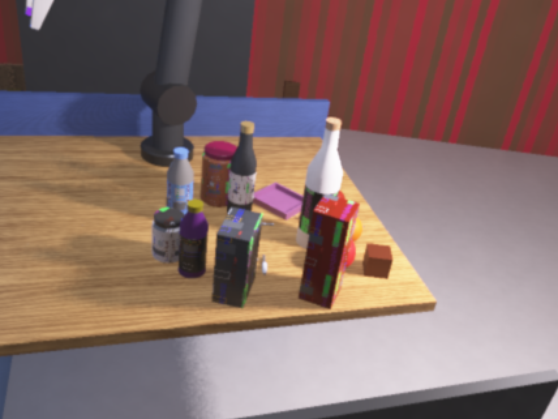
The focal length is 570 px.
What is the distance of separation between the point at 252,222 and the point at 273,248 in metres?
0.223

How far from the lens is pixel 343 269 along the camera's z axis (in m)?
1.134

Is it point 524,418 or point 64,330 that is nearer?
point 524,418

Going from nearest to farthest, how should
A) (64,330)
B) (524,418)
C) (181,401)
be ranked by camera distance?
(524,418) < (64,330) < (181,401)

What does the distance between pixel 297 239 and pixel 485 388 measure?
577 mm

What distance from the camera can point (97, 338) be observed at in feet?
3.321

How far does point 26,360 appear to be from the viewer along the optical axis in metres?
1.903

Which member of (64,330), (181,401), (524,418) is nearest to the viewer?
(524,418)

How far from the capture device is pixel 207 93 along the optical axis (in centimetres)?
249.4

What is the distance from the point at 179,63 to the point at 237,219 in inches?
21.65

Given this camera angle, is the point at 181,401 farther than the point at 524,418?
Yes

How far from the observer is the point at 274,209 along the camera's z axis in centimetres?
140.0

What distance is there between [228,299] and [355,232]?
0.357 metres

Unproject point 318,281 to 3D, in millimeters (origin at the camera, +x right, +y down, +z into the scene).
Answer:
(77, 139, 1107)

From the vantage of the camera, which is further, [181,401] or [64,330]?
[181,401]

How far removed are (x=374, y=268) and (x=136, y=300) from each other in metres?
0.492

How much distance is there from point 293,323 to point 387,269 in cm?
24.7

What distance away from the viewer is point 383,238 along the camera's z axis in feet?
4.502

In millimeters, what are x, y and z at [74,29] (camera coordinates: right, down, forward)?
(-775, -684, 2228)

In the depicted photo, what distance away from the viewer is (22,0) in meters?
2.133

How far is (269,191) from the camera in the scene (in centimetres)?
149.2

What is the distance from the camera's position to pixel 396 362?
2.075 metres

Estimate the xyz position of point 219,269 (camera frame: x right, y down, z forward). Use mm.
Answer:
(-109, 111, 1067)
